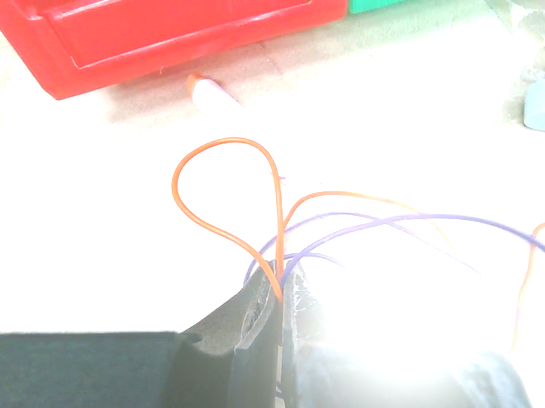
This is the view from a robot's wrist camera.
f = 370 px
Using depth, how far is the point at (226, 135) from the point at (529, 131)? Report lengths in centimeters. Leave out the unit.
14.1

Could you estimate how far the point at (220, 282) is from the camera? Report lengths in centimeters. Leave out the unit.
15.5

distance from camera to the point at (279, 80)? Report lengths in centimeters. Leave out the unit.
17.0

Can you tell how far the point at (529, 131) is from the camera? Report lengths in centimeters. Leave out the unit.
16.1

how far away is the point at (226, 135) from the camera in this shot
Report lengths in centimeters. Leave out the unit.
16.6

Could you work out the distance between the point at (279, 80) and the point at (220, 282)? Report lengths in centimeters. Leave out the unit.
9.5

